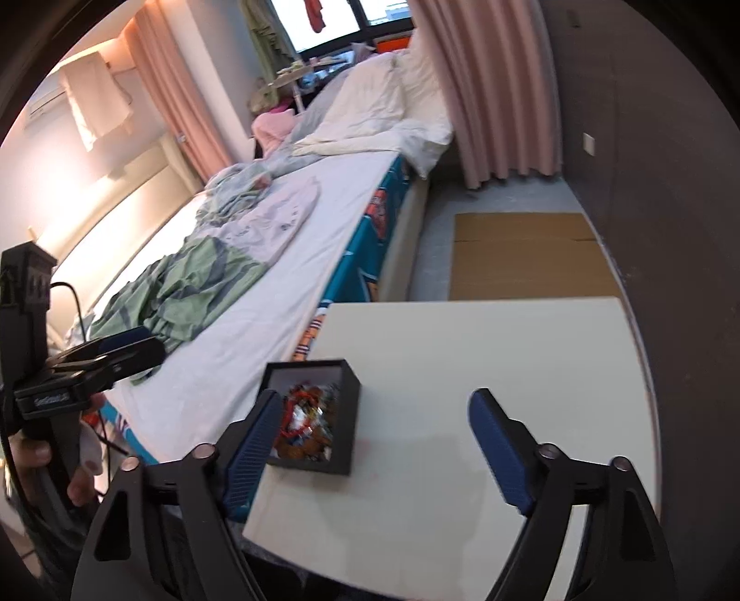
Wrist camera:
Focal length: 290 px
Assess if the spot at x=397, y=419 is at a larger distance from the camera than the spot at x=214, y=132.
(A) Yes (B) No
(B)
Assess if the spot at x=373, y=242 is at a larger distance from the camera than the spot at x=200, y=146.
(A) Yes (B) No
(B)
Assess if the spot at x=581, y=367 is at a larger distance from the camera than the spot at x=321, y=100.
(A) No (B) Yes
(A)
